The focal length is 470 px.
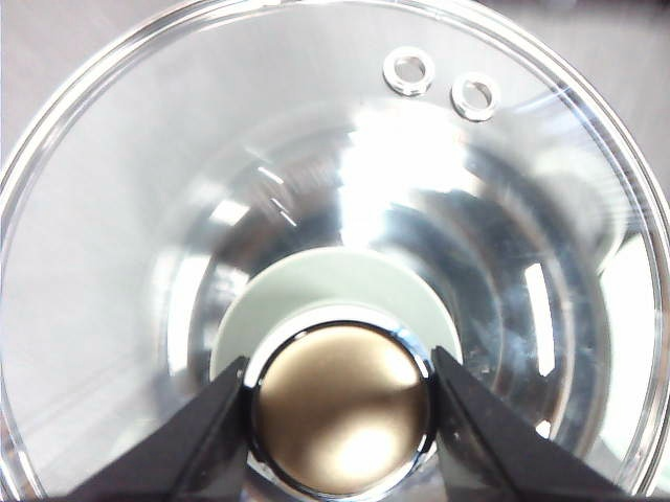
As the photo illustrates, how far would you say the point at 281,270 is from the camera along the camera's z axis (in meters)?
0.127

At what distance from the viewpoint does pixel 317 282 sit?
0.404 ft

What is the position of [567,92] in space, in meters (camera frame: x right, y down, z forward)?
(0.074, -0.053, 0.162)

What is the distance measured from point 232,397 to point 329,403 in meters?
0.020

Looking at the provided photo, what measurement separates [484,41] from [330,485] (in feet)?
0.454

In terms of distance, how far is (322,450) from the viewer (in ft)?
0.272

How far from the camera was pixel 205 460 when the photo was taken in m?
0.072

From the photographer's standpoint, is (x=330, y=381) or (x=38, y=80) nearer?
(x=330, y=381)

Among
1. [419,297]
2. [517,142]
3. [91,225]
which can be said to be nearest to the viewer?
[419,297]

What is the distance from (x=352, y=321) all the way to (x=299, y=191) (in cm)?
17.0

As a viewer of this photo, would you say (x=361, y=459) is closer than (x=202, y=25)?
Yes

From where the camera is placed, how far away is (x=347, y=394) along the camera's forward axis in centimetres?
9.8

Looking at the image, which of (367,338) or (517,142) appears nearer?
(367,338)

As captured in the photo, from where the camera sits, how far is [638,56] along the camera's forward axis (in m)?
0.413

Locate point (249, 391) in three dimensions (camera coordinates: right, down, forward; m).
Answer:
(-0.020, 0.029, 0.098)

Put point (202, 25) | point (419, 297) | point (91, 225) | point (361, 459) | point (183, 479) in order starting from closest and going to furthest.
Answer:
1. point (183, 479)
2. point (361, 459)
3. point (419, 297)
4. point (202, 25)
5. point (91, 225)

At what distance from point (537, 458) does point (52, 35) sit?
463 mm

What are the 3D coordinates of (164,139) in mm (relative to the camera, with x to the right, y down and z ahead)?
(-145, -88, 377)

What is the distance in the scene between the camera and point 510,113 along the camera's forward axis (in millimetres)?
201

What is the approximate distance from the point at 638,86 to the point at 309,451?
45.4 cm

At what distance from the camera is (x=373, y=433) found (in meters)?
0.084

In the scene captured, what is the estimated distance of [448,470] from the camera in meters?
0.074

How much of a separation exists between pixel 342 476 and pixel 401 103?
0.187 meters
